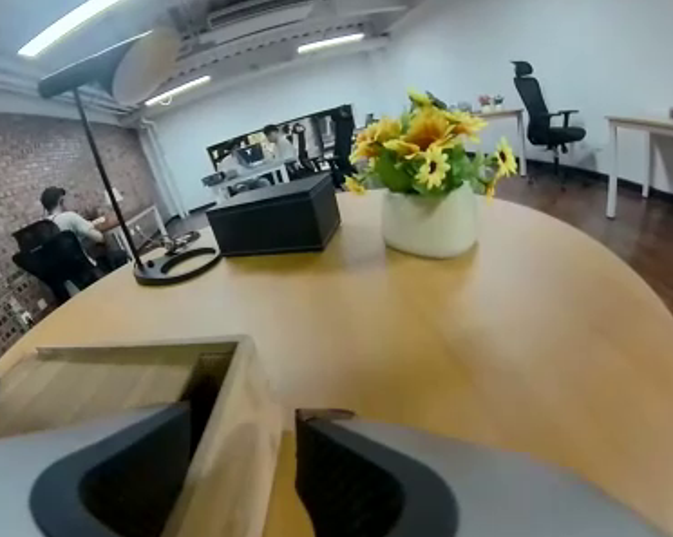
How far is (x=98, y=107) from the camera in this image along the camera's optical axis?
282.1cm

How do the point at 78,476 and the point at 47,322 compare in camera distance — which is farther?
the point at 47,322

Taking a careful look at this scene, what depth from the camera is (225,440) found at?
93mm

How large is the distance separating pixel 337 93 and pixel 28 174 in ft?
17.485

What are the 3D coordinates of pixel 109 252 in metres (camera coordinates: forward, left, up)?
(1.757, 1.891, 0.153)

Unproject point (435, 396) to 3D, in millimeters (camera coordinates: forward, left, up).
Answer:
(183, -71, -86)

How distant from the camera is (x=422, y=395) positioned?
0.186 metres

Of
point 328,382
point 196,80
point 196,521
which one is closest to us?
point 196,521

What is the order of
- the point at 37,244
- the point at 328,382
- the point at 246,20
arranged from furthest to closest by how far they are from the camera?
the point at 246,20 > the point at 37,244 > the point at 328,382

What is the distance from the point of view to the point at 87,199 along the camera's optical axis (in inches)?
95.47

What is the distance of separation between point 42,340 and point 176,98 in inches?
222.41

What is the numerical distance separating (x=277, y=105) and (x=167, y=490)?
585.4 cm

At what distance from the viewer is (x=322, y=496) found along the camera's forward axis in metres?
0.084

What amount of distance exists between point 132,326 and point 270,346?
0.774 ft

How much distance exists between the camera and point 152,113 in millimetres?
4031

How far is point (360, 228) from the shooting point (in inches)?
18.94

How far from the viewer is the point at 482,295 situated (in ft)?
0.891

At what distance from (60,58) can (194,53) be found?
1908mm

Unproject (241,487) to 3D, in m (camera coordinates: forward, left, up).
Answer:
(0.099, 0.036, -0.101)

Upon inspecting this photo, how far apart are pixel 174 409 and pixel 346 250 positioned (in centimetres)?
34.9

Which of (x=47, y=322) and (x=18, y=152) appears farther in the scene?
(x=18, y=152)

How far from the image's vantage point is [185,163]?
475.1 centimetres

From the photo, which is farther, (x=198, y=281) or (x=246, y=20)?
(x=246, y=20)
